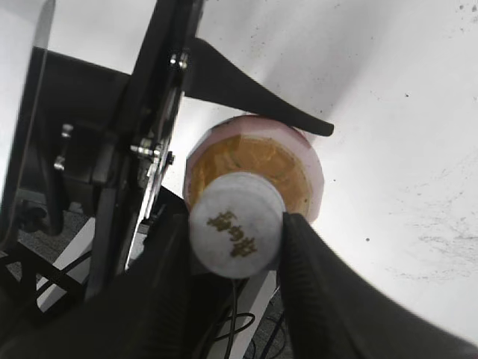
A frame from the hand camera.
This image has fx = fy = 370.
To be level with the bottle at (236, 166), the gripper must still advance 0.029 meters.
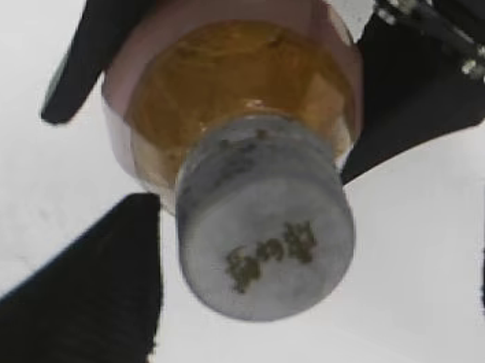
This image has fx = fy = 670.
To be level with the bottle, the gripper must still advance 0.026 meters.
